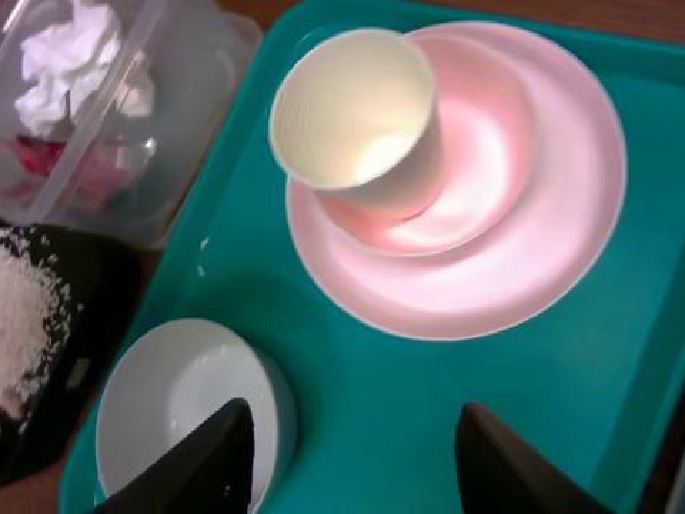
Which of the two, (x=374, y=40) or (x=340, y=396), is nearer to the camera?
(x=374, y=40)

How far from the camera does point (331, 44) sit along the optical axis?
21.3cm

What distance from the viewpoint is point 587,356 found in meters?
0.229

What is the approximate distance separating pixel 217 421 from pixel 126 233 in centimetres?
29.2

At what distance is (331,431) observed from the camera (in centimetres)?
26.9

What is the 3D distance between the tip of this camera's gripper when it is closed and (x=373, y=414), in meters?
0.176

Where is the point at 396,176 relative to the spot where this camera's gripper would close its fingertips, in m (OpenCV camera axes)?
(0.020, -0.068, 0.096)

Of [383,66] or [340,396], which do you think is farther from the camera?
[340,396]

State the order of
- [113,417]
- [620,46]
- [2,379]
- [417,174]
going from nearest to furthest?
[417,174], [620,46], [113,417], [2,379]

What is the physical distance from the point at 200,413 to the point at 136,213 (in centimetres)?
14.9

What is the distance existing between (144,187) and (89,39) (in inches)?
4.58

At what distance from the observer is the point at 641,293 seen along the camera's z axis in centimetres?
22.7

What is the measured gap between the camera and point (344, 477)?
260 mm

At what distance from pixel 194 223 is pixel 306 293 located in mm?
99

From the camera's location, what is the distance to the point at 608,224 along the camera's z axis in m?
0.221

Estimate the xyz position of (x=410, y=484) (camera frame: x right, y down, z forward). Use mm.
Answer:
(37, 122, 247)

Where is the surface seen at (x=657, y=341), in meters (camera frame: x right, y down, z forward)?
(0.152, 0.041, 0.218)

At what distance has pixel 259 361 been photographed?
267 mm

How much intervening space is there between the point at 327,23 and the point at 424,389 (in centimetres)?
25.7

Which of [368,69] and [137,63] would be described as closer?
[368,69]

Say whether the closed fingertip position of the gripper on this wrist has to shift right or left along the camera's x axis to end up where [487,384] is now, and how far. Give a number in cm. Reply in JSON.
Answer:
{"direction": "right", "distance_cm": 7.5}

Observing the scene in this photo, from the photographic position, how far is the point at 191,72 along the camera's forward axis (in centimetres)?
32.1

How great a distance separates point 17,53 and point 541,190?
1.645 feet

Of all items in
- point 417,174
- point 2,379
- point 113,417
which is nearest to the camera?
point 417,174

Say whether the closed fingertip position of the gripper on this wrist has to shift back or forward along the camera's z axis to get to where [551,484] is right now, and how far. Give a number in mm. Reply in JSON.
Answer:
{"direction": "back", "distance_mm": 34}

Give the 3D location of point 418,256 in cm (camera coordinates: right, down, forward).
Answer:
(4.2, 0.0, 25.5)

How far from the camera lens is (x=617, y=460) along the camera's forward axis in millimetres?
212
